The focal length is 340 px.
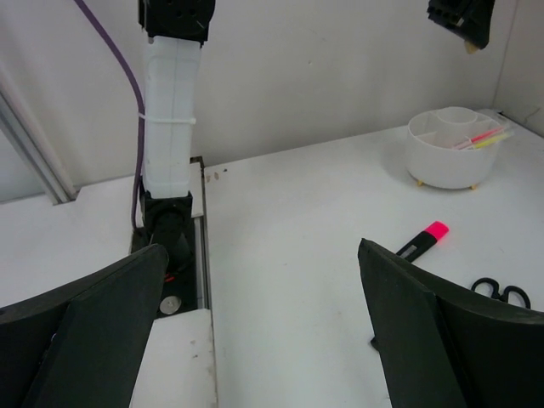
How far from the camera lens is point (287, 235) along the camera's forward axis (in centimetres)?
56.1

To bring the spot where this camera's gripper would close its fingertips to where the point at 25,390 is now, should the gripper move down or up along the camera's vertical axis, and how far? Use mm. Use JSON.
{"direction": "down", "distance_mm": 18}

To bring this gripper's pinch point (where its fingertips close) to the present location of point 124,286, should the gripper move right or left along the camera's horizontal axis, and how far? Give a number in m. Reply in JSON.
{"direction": "left", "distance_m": 0.043}

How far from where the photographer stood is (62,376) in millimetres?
77

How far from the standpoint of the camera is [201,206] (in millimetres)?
646

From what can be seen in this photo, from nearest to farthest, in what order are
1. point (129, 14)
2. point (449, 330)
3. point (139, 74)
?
point (449, 330) → point (129, 14) → point (139, 74)

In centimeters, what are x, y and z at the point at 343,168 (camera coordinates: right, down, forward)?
(14.3, -7.7, 68.7)

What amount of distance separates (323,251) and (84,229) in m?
0.457

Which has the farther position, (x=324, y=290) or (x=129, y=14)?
(x=129, y=14)

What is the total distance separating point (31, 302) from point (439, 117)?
24.11 inches

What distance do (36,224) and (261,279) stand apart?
1.647 feet

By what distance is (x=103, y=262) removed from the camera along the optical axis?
56.7 centimetres

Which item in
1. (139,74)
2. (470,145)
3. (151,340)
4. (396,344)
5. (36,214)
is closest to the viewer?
(396,344)

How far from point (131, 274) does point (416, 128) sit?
617 millimetres

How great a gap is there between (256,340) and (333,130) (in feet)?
1.788

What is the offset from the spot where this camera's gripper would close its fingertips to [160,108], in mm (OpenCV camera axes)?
(-126, -132, 237)

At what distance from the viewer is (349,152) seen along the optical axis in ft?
2.393

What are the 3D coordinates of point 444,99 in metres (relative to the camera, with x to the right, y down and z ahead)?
(0.414, -0.258, 0.807)

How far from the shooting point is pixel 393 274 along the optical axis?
0.106m

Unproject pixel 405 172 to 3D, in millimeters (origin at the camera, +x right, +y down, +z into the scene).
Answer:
(254, -64, 647)

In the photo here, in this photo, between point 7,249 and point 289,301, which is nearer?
point 289,301

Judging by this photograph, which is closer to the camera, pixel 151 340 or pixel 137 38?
pixel 151 340

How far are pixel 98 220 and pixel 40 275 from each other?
141mm

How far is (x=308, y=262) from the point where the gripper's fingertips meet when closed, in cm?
37.1

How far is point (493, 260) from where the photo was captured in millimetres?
466

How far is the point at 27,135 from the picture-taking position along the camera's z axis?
629 millimetres

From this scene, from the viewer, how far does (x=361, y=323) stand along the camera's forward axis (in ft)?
1.379
